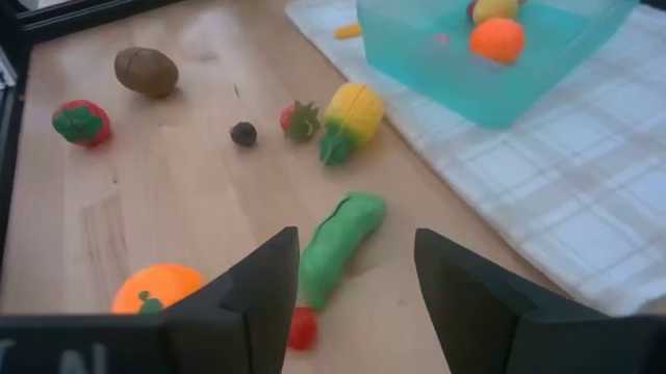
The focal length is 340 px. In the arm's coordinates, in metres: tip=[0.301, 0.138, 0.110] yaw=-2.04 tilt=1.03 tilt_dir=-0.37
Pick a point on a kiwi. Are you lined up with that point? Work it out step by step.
Kiwi: at (146, 71)
Spot straight below the gripper: (379, 336)
Offset right in the picture ≈ -0.228 m
Offset up in the picture ≈ 0.264 m
Picture right, in the arm's axes = (cos(yaw), sin(yaw)) = (cos(-2.04), sin(-2.04)) = (-0.452, -0.892)
Picture up, in the arm's axes = (-sin(yaw), cos(yaw)) = (0.892, -0.452)
Move = offset right × picture right + offset up × picture up = -0.228 × (-0.452, -0.892) + 0.264 × (0.892, -0.452) = (0.339, 0.084) m
Target = tip + move = (0.301, 0.138) + (0.339, 0.084) = (0.640, 0.222) m
Distance to move = √(0.339² + 0.084²) = 0.349 m
Lined up (within 0.02 m)? 0.349 ≥ 0.02, so no
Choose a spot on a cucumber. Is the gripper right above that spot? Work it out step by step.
Cucumber: at (338, 244)
Spot straight below the gripper: (379, 336)
Offset right in the picture ≈ -0.021 m
Offset up in the picture ≈ 0.051 m
Picture right, in the arm's axes = (cos(yaw), sin(yaw)) = (cos(-2.04), sin(-2.04)) = (-0.452, -0.892)
Picture up, in the arm's axes = (-sin(yaw), cos(yaw)) = (0.892, -0.452)
Move = offset right × picture right + offset up × picture up = -0.021 × (-0.452, -0.892) + 0.051 × (0.892, -0.452) = (0.055, -0.004) m
Target = tip + move = (0.301, 0.138) + (0.055, -0.004) = (0.356, 0.134) m
Distance to move = √(0.055² + (-0.004)²) = 0.055 m
Lined up (within 0.02 m)? 0.055 ≥ 0.02, so no
